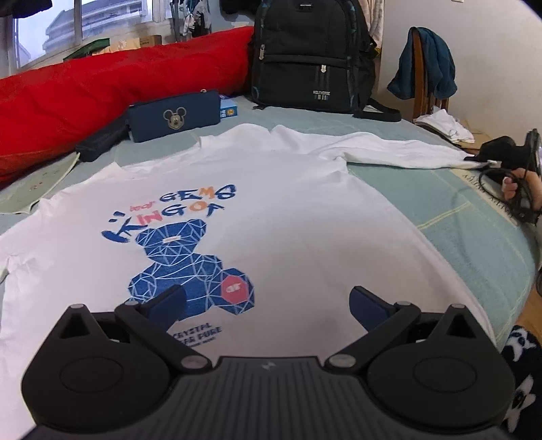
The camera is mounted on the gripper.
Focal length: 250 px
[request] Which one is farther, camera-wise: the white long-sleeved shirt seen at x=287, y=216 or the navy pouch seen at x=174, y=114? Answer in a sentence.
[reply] The navy pouch lies farther out.
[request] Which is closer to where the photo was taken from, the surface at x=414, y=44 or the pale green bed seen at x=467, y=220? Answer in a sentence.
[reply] The pale green bed seen at x=467, y=220 is nearer the lens.
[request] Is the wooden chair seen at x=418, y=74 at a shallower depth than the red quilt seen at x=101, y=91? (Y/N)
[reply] N
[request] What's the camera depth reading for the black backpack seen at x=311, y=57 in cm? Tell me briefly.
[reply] Somewhere near 53.3 centimeters.
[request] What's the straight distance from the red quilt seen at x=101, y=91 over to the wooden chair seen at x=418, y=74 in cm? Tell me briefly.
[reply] Straight line: 127.4 centimeters.
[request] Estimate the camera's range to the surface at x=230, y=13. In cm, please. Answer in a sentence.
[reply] I'd estimate 128.2 centimeters.
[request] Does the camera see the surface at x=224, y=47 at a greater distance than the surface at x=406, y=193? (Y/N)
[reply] Y
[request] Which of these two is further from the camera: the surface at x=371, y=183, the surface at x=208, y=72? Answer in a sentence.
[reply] I'd go with the surface at x=208, y=72.
